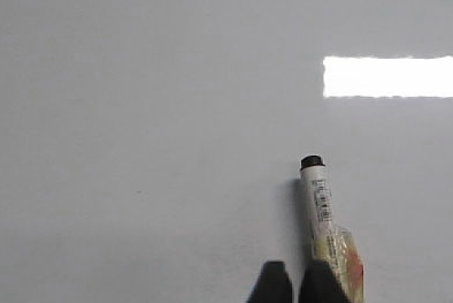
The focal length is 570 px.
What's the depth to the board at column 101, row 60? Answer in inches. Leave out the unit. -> 15.1
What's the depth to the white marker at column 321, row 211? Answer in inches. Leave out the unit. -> 13.1
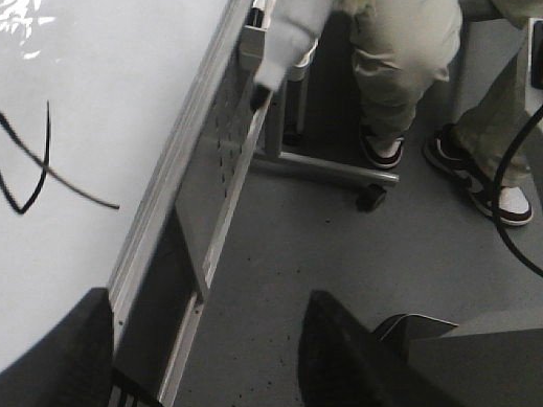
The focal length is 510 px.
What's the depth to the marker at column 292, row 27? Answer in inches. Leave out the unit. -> 5.5
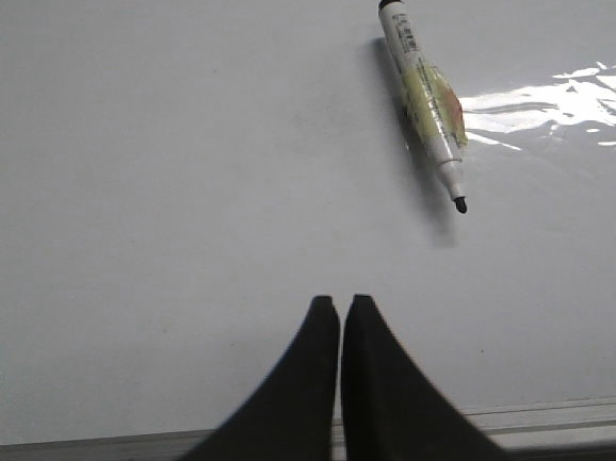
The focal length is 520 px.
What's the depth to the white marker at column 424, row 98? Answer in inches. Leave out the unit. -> 10.6
